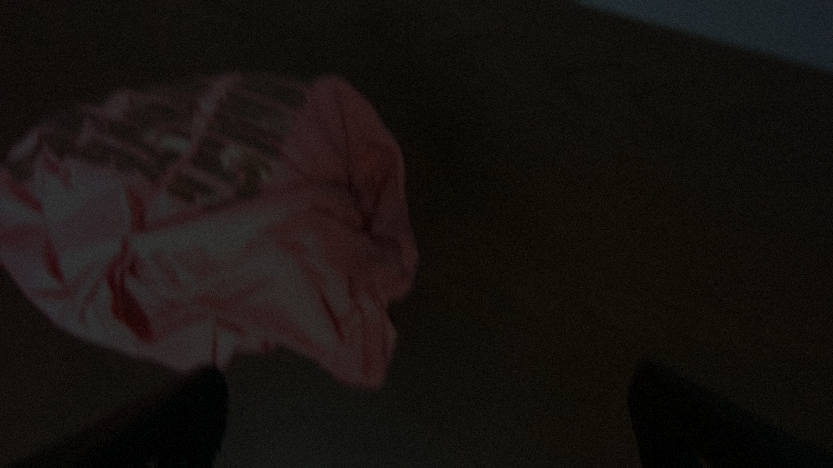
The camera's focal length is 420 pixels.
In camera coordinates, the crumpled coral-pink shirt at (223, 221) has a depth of 12.1in.
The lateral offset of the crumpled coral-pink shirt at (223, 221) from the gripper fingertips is 5.6in to the left.
